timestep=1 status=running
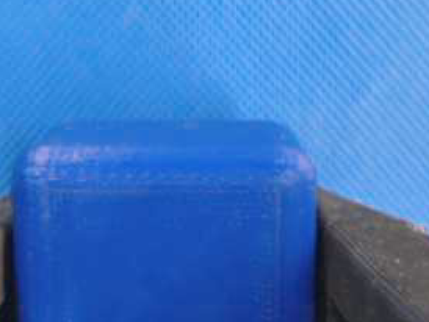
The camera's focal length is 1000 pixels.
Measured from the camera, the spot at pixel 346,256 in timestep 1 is thirteen centimetres away.
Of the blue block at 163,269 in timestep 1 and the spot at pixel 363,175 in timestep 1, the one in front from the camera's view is the blue block at 163,269 in timestep 1.
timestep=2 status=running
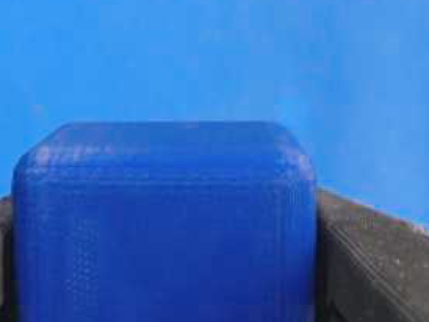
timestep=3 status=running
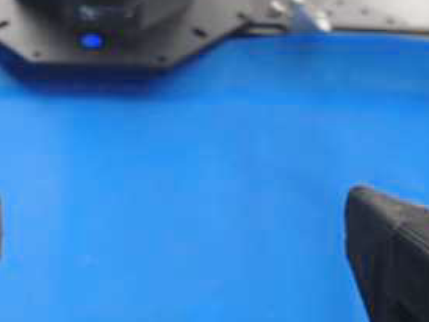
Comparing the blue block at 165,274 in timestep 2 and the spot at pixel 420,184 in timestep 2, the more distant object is the spot at pixel 420,184 in timestep 2.
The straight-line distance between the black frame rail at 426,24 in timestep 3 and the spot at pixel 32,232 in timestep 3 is thirty-four centimetres.
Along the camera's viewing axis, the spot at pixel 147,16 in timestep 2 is thirty-seven centimetres out.
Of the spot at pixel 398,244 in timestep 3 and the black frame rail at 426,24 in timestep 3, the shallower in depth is the spot at pixel 398,244 in timestep 3.
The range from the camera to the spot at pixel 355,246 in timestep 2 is thirteen centimetres.
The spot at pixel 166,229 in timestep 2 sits thirteen centimetres from the camera.
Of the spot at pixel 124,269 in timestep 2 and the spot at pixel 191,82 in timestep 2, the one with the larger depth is the spot at pixel 191,82 in timestep 2.
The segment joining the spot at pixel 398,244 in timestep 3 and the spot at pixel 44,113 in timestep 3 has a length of forty-nine centimetres.
